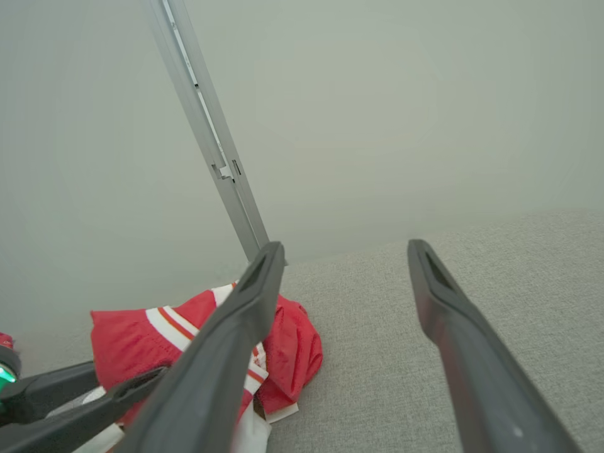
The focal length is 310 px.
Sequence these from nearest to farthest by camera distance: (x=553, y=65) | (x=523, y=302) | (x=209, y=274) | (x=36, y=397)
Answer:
(x=36, y=397), (x=523, y=302), (x=553, y=65), (x=209, y=274)

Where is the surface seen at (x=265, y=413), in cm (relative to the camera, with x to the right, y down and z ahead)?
(-2.8, 14.5, 24.4)

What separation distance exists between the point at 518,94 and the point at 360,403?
69.2cm

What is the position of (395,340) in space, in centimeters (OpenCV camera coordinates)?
(8.7, 10.6, 27.9)

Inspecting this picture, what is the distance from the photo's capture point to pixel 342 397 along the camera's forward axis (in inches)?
9.59

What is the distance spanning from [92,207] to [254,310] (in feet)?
2.880

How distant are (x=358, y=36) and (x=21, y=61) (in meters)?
0.708

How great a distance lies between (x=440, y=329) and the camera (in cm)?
7.8

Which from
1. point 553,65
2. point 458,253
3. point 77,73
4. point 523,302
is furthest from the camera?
point 77,73

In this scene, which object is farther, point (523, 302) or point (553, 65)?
point (553, 65)

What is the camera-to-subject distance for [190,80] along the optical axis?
665 mm

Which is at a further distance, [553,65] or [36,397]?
[553,65]

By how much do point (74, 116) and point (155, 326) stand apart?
71.5cm

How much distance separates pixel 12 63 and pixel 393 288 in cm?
89.4

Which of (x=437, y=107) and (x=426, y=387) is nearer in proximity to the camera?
(x=426, y=387)

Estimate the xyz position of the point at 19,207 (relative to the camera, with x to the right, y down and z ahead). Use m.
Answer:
(-0.704, -0.048, 0.823)

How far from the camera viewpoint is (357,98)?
0.640m

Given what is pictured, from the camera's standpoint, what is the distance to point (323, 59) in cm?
61.9

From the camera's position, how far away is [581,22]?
53.9 centimetres

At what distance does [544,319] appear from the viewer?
0.249 meters

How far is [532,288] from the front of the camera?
0.285 metres

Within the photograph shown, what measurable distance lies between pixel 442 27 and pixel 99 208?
0.874 meters

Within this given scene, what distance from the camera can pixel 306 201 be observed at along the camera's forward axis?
744 millimetres
